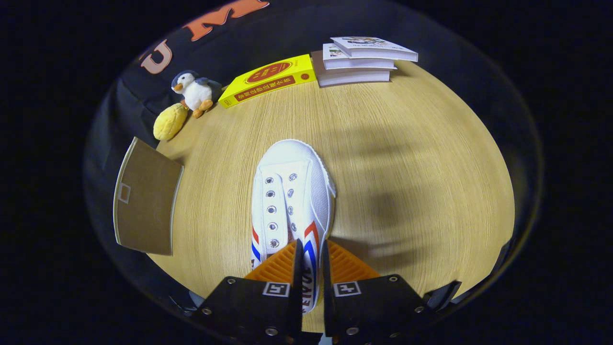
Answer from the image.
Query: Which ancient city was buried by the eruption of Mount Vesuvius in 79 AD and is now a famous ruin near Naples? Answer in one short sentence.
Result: The city was Pompeii.
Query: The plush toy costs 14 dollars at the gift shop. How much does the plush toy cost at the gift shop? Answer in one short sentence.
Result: The plush toy costs 14 dollars.
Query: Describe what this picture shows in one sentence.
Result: A gripper is positioned over a white shoe on a wooden surface, with a toy penguin, a yellow item and some stacked books further back.
Query: Less than 9 inches between the lens and the plush penguin at (x=196, y=91)? Return a boolean.
Result: false
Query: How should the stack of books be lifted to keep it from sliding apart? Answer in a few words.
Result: Support it from underneath, keeping it level.
Query: Need to know if the yellow book at (x=268, y=80) is further from the camera than the surface at (x=229, y=182). Return a boolean.
Result: true
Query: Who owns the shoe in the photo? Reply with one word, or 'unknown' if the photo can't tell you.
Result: Unknown
